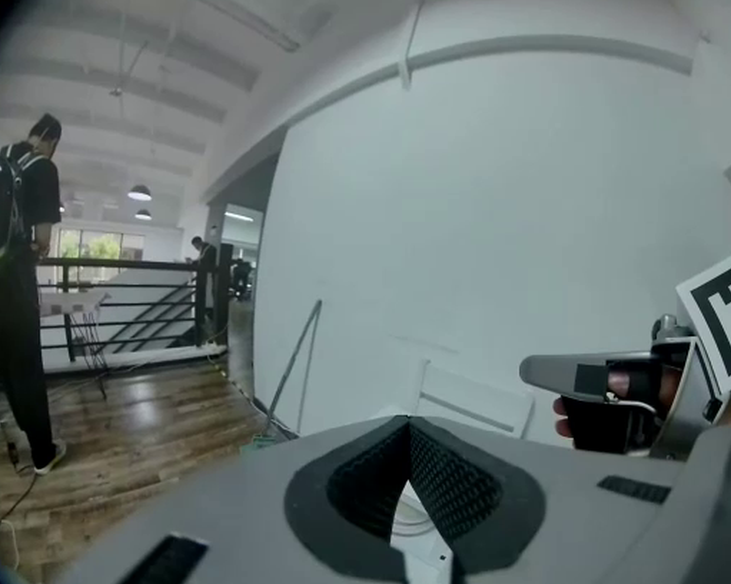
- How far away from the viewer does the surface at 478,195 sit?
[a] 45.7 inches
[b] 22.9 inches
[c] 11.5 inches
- [b] 22.9 inches
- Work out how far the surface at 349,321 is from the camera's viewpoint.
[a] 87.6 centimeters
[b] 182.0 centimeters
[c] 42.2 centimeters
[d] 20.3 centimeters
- [a] 87.6 centimeters
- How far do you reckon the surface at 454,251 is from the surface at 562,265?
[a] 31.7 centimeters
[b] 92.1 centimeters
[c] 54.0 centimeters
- [a] 31.7 centimeters
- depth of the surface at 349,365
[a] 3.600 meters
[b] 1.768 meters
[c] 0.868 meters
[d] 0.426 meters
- [c] 0.868 meters
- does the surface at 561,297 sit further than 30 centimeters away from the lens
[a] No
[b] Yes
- [b] Yes
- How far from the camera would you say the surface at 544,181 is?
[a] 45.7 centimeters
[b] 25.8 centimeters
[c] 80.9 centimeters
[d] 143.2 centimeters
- [a] 45.7 centimeters
